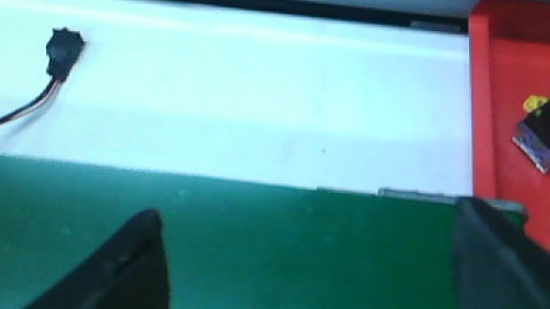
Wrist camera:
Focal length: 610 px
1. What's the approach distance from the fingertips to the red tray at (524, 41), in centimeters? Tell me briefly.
About 35.2 cm.
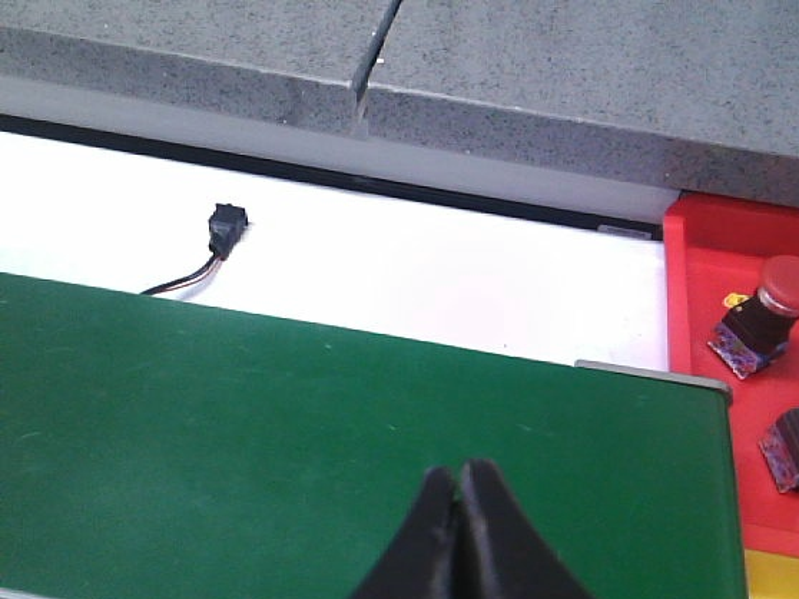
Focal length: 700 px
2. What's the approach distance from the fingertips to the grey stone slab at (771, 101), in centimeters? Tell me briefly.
About 39.1 cm.
